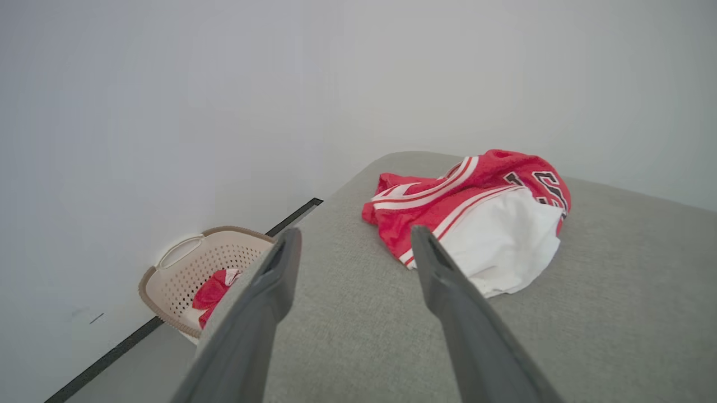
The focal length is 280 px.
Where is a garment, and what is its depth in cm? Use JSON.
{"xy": [491, 207], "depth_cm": 28.3}
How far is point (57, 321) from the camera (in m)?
0.481
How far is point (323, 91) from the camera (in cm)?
81.4
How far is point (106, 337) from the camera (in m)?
0.563
